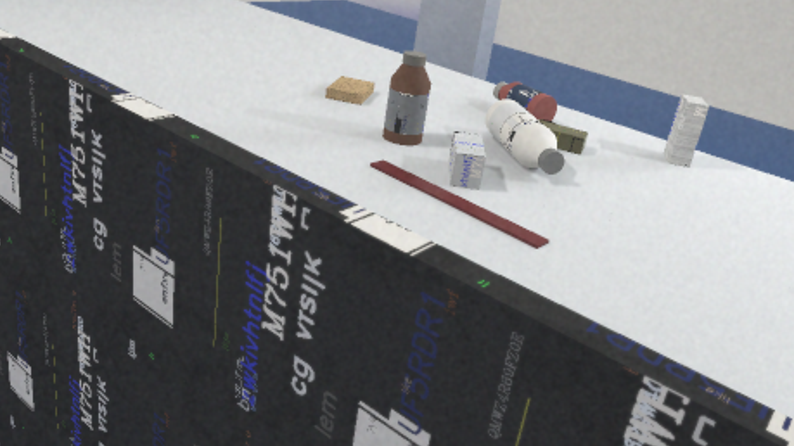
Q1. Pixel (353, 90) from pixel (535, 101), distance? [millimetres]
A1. 276

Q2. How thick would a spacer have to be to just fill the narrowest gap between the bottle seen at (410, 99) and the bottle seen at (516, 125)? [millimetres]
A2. 99

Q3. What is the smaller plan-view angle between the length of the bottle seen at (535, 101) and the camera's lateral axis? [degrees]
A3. 58

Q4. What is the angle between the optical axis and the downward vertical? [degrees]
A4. 64

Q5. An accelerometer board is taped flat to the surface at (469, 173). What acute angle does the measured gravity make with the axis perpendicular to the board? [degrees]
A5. 90

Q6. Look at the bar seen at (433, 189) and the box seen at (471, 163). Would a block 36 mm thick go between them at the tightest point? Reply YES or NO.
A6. NO

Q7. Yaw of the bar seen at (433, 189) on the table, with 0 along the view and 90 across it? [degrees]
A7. 51

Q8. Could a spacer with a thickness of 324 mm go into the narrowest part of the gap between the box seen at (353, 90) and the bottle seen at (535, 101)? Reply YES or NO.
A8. NO

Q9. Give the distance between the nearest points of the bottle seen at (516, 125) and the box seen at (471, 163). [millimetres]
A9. 50

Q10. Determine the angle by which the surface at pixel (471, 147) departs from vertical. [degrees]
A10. 88

